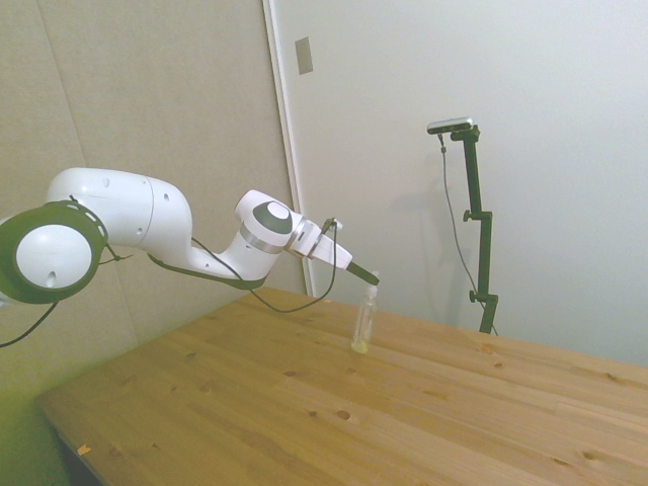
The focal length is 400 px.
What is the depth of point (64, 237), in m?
0.427
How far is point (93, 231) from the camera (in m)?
0.462
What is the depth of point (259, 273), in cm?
78.8
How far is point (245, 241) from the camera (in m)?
0.762
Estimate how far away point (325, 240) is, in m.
0.803
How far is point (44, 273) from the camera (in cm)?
41.3
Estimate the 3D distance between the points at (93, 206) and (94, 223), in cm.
4.2
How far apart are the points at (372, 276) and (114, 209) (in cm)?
55.1
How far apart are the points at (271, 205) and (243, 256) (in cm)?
11.5
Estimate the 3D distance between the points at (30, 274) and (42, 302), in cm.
4.3
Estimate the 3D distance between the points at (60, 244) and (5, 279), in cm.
5.9
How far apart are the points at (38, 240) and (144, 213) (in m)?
0.153
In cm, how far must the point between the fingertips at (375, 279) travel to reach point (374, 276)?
1.3
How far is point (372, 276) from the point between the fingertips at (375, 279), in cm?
1.6
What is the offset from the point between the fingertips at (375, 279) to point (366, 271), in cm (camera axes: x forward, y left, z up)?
-1.7, 2.3, 2.0
